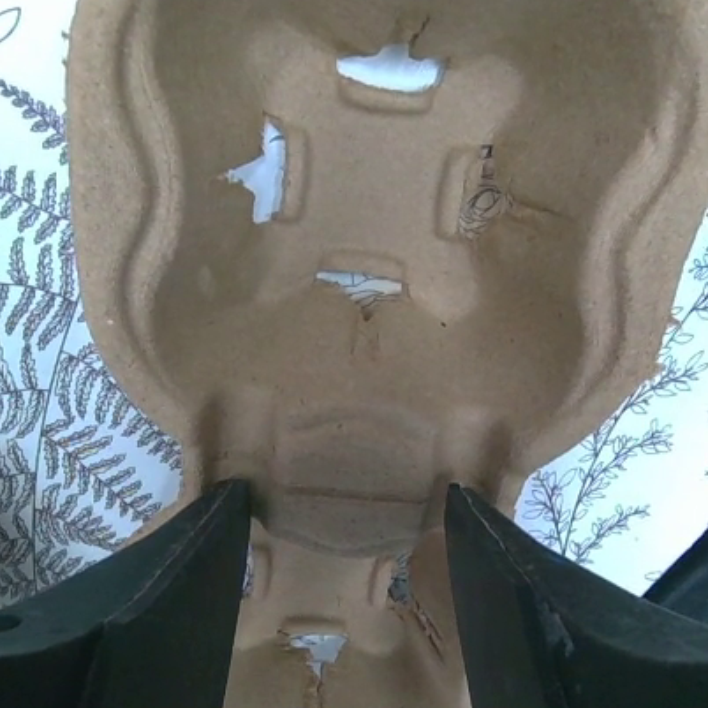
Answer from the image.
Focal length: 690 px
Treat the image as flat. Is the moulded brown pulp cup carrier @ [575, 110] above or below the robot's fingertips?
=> The moulded brown pulp cup carrier @ [575, 110] appears above the robot's fingertips in the image.
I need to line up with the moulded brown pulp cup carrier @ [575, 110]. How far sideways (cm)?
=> From here, 4.1 cm to the right.
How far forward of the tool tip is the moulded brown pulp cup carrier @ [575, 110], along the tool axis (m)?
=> Around 0.038 m to go.
